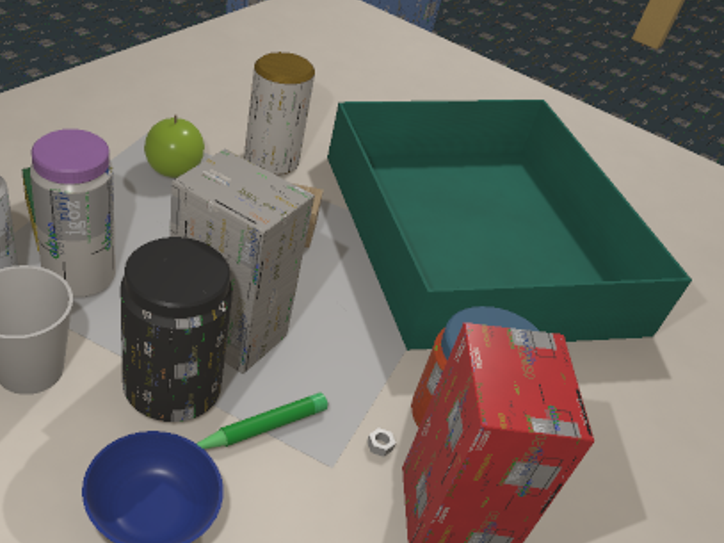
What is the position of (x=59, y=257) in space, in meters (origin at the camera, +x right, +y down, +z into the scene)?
(-0.271, -0.015, 0.675)

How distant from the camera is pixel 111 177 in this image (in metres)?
0.660

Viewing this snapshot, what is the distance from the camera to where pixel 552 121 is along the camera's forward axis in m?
0.985

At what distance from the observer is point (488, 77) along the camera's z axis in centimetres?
119.7

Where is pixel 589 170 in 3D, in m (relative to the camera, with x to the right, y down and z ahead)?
(0.235, -0.105, 0.920)

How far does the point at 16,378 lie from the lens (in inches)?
23.53

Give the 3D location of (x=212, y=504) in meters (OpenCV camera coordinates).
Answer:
(-0.108, 0.171, 0.558)

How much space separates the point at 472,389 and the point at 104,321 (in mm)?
362

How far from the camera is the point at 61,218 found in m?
0.646

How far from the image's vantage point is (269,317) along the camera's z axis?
0.673m

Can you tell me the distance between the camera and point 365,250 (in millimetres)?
851

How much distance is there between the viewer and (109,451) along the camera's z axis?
56.4cm

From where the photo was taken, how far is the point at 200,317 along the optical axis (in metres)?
0.560

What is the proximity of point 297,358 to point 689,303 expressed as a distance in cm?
42.0
